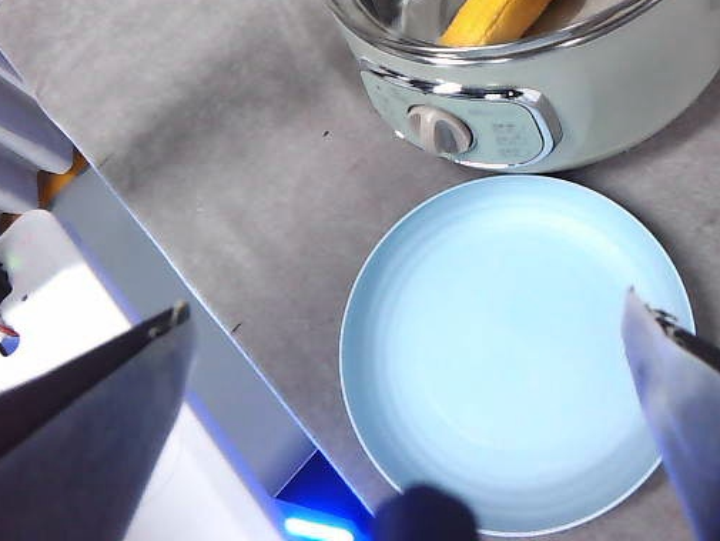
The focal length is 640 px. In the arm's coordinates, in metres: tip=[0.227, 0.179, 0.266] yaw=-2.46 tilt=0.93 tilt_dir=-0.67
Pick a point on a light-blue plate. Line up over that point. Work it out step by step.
Light-blue plate: pixel (489, 384)
Where the gripper would land: (539, 473)
Offset right in the picture ≈ -0.023 m
Offset up in the picture ≈ 0.047 m
Picture right, in the arm's axes = (cos(yaw), sin(yaw)) = (cos(-2.46), sin(-2.46)) = (-0.777, -0.630)
Picture up, in the arm's axes = (-sin(yaw), cos(yaw)) = (0.630, -0.777)
Move = offset right · picture right + offset up · picture up = -0.023 · (-0.777, -0.630) + 0.047 · (0.630, -0.777) = (0.047, -0.022) m
New position = tip + move = (0.227, 0.179) + (0.047, -0.022) = (0.274, 0.157) m
Length of the move = √(0.047² + (-0.022)²) = 0.052 m
Already lined up (within 0.02 m)? 0.052 ≥ 0.02, so no
